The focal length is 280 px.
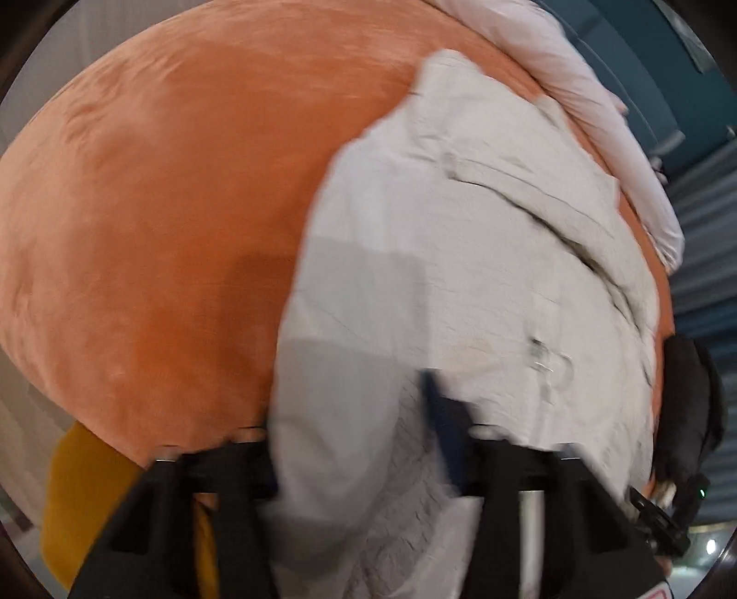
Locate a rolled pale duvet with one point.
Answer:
(594, 92)

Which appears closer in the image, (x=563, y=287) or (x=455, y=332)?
(x=455, y=332)

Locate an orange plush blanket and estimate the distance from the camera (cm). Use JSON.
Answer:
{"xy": [161, 208], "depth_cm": 10.9}

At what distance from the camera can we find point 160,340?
3.92 inches

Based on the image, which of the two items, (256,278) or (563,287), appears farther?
(563,287)

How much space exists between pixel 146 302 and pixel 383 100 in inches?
8.96

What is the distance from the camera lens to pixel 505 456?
2.58 inches

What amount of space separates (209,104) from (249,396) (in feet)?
0.61

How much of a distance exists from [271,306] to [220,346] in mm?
30

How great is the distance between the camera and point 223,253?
120 mm

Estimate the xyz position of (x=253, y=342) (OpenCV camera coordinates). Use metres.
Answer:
(-0.051, 0.014, 0.118)

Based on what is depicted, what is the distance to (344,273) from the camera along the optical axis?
0.389ft

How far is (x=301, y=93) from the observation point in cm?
16.1

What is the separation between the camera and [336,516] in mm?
91

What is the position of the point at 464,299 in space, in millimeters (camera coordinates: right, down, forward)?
(46, -6, 135)

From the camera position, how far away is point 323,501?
0.301 feet

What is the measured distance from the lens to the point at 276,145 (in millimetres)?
143

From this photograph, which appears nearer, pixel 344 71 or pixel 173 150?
pixel 173 150

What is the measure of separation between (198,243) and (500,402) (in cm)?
16.7
